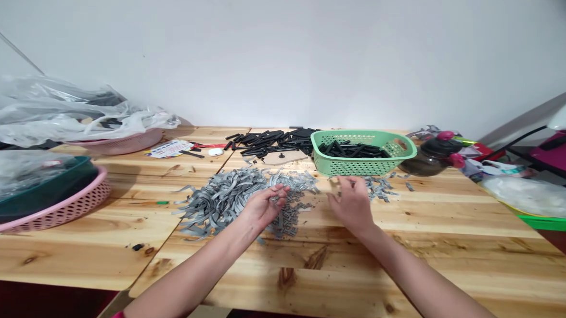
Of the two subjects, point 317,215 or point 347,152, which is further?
point 347,152

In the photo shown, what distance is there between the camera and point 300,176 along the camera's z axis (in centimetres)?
46.4

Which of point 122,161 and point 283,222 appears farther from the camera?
point 122,161

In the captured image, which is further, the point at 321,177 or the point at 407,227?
the point at 321,177

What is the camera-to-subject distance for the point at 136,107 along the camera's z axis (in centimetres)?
64.6

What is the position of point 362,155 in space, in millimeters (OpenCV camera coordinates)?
(253, -16, 465)

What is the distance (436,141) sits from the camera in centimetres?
39.4

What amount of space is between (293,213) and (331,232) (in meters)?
0.097

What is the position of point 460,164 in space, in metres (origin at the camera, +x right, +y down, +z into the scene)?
(0.462, 0.019, 0.367)

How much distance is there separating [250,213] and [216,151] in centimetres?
42.7

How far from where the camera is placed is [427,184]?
1.395ft

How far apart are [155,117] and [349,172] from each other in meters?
0.755

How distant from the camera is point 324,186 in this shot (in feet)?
1.420

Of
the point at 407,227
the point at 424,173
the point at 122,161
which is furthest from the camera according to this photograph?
the point at 122,161

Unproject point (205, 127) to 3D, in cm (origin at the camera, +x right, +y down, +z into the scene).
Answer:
(-41.3, -21.9, 83.0)

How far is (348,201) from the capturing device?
27.3cm

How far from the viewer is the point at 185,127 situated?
2.722 ft

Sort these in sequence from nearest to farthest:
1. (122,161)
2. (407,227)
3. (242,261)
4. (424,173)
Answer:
(242,261) < (407,227) < (424,173) < (122,161)

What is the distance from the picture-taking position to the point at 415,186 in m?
0.419

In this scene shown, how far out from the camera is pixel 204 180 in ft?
1.531

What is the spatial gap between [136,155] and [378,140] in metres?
0.925

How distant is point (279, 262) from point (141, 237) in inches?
12.11

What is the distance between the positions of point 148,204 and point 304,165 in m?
0.464
